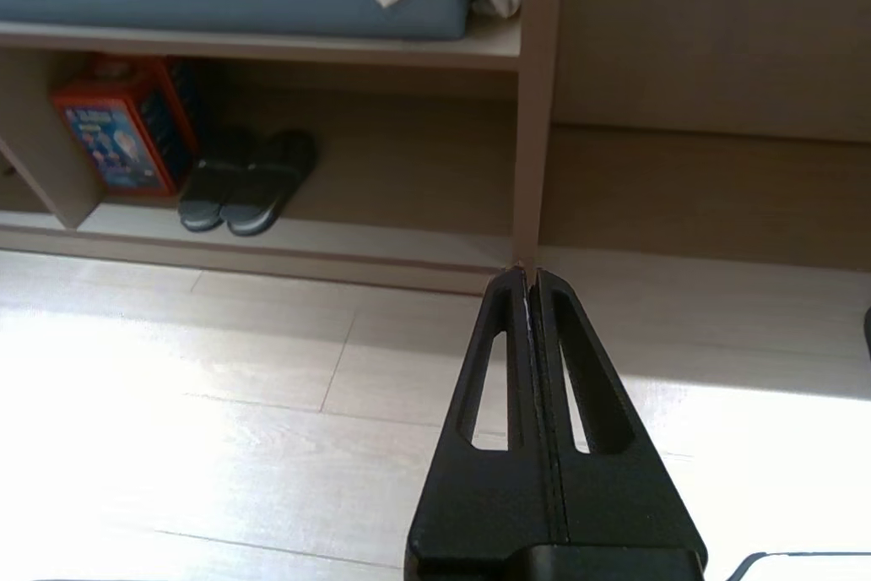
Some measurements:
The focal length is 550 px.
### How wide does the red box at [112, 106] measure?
16.4 centimeters

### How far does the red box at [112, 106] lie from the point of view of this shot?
88.8 centimeters

